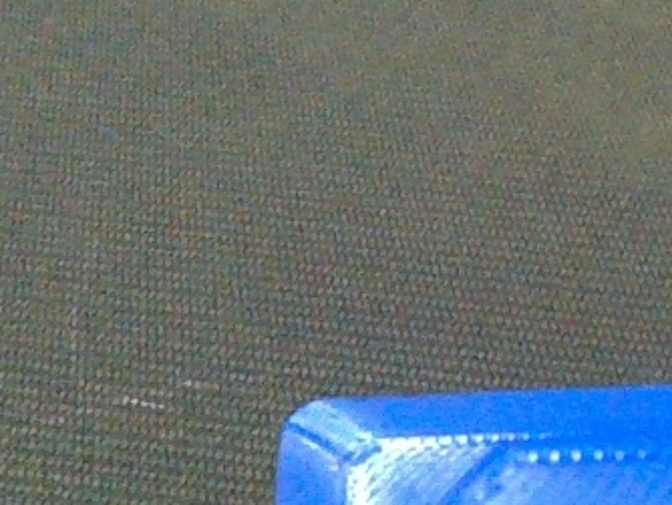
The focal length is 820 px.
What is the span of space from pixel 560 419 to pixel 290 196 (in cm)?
10.2

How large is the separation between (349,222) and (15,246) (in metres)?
0.06

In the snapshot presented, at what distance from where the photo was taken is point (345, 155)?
0.534 feet

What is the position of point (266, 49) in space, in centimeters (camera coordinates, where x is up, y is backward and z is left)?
(4.3, -18.4, 1.4)

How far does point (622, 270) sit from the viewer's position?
5.39 inches

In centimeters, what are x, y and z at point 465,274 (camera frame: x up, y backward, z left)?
(-0.4, -14.1, -2.3)

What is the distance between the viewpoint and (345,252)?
0.15 m

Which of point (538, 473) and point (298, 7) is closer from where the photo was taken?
point (538, 473)

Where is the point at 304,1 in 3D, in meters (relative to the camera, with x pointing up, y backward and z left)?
(0.055, -0.193, 0.006)

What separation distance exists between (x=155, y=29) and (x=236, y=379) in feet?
0.30

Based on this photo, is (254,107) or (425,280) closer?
(425,280)

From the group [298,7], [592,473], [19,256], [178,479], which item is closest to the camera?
[592,473]

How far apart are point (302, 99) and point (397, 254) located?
1.78 inches

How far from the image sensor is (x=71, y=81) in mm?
184

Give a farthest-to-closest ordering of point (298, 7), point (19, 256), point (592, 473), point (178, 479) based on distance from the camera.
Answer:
1. point (298, 7)
2. point (19, 256)
3. point (178, 479)
4. point (592, 473)

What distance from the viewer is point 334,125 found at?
0.17 meters

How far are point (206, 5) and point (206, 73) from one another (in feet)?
0.07

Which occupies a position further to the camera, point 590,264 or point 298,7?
point 298,7

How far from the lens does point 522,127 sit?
16.1 centimetres

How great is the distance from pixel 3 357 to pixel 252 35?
0.09 meters

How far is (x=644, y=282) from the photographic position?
0.442ft

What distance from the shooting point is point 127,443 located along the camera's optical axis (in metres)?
0.13

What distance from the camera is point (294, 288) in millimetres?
145
